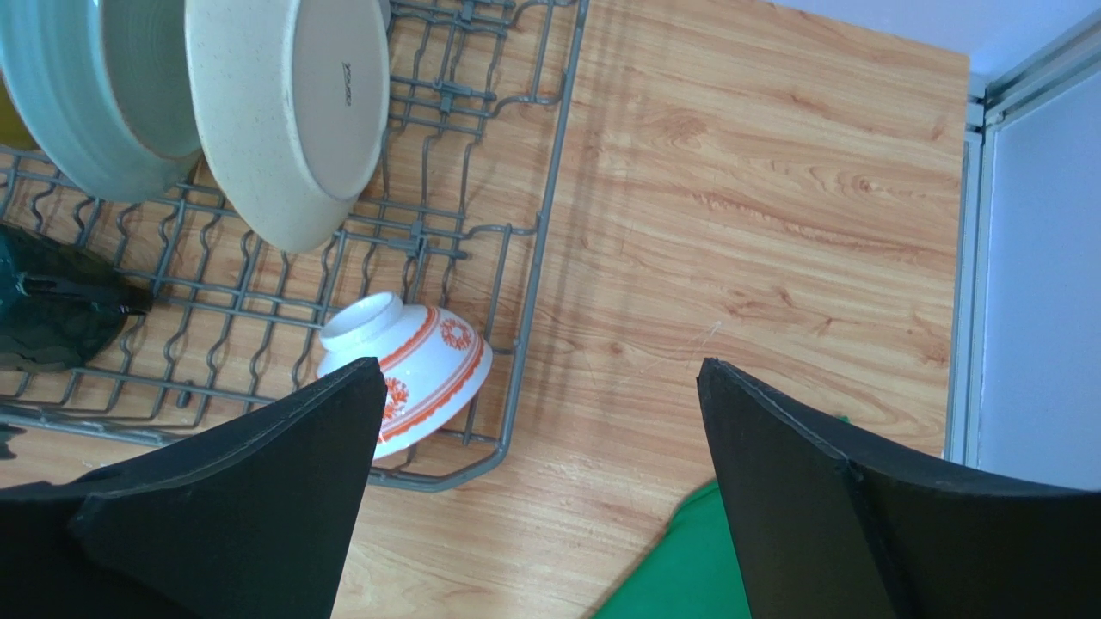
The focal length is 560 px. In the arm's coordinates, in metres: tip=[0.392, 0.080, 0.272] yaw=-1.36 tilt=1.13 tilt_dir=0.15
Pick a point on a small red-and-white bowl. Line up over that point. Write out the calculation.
Small red-and-white bowl: at (406, 373)
Going straight down, the gripper lands at: (511, 414)
Error right in the picture ~ -0.057 m
Error up in the picture ~ 0.018 m
Picture right, in the arm's axes = (cos(yaw), sin(yaw)) = (cos(-1.36), sin(-1.36)) = (0.209, -0.978)
Picture up, in the arm's axes = (-sin(yaw), cos(yaw)) = (0.978, 0.209)
Move = error right * picture right + error up * picture up = -0.057 * (0.209, -0.978) + 0.018 * (0.978, 0.209) = (0.006, 0.060) m
New position = tip + move = (0.392, 0.080) + (0.006, 0.060) = (0.398, 0.140) m
Length of the move = sqrt(0.006**2 + 0.060**2) = 0.060 m
Lined up before moving (within 0.02 m)? 0.060 >= 0.02, so no
